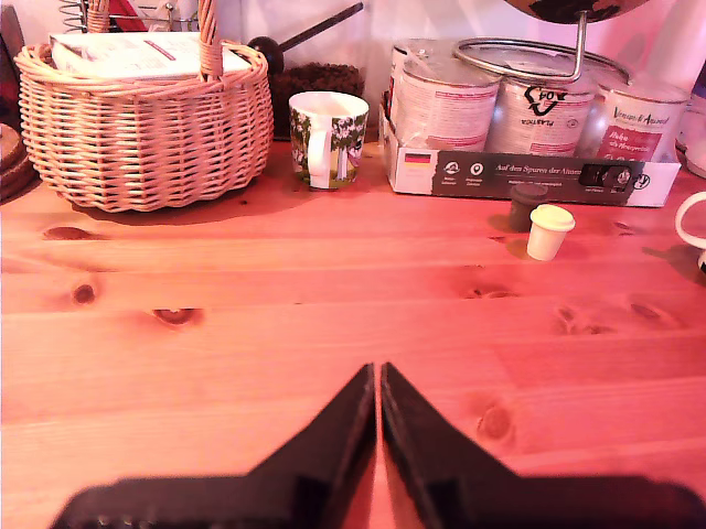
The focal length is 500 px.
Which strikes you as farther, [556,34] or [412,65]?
[556,34]

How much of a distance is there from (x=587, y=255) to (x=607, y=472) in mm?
236

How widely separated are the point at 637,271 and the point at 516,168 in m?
0.156

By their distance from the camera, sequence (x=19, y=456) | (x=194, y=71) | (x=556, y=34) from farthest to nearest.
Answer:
(x=556, y=34), (x=194, y=71), (x=19, y=456)

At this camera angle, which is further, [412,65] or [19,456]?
[412,65]

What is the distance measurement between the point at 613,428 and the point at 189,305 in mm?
291

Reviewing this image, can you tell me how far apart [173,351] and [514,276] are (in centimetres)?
27.8

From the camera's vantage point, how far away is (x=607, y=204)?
1.815ft

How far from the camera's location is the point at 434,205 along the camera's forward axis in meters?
0.518

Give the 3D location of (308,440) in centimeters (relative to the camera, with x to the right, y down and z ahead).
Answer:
(-0.9, 3.0, 8.8)

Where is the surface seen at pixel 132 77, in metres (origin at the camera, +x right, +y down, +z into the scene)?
(-0.179, -0.153, 0.401)

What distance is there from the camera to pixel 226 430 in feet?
0.916

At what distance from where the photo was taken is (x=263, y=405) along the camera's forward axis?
29.5 cm

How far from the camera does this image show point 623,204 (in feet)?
1.815

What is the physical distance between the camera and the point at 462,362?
33.8 cm

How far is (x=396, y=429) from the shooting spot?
94 millimetres

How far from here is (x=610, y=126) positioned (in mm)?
516

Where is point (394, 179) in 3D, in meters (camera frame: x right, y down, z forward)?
(0.040, -0.095, 0.526)

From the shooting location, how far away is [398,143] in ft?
1.671

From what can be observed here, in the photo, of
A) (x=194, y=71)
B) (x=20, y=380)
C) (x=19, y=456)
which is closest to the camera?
(x=19, y=456)

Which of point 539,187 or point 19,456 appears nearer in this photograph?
point 19,456

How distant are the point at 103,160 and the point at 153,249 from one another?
8.3 cm

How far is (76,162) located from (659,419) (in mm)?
468
